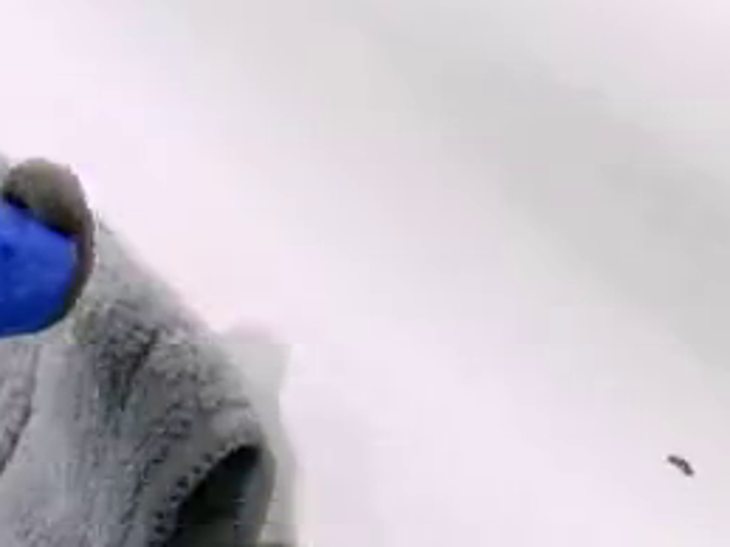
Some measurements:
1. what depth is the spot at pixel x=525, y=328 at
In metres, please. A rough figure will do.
0.16 metres.
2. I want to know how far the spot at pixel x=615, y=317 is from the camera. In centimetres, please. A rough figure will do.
16 centimetres.
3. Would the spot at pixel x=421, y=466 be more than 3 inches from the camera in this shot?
Yes.
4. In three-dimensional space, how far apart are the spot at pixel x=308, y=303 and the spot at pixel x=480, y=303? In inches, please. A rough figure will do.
1 inch.
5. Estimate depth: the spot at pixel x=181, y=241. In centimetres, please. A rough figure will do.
19 centimetres.
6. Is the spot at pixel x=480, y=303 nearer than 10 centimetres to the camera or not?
No.
